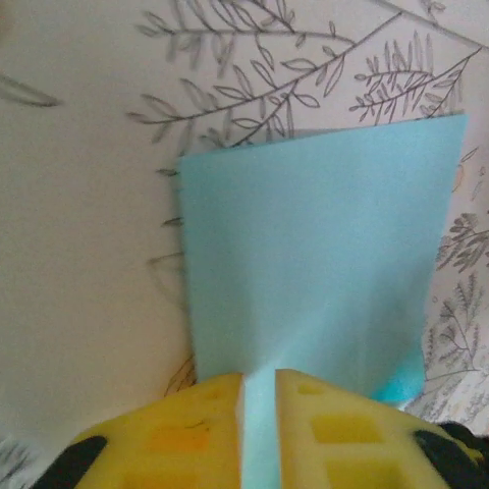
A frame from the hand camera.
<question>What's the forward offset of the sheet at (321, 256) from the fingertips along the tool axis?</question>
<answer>21 mm.</answer>
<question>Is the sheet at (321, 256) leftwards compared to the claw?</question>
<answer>Nope.</answer>
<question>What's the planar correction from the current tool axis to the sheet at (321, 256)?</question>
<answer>16 mm right; 25 mm up.</answer>
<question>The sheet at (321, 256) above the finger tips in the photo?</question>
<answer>Yep.</answer>
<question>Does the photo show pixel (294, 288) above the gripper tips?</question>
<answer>Yep.</answer>
